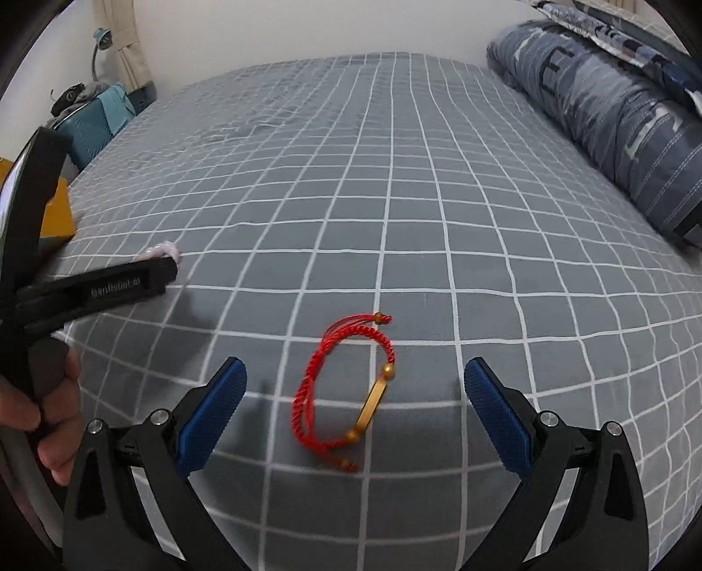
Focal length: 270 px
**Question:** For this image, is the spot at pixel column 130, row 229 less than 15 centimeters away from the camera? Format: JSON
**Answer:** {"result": false}

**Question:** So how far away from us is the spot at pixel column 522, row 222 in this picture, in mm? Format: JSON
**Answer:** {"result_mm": 218}

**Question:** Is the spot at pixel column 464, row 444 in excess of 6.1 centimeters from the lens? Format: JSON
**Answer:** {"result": true}

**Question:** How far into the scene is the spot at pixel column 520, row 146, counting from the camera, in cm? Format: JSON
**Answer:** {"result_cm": 36.0}

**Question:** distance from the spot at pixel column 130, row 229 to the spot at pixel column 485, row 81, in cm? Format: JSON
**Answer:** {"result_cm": 92.8}

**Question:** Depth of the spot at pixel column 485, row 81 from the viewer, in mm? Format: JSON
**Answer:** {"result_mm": 576}

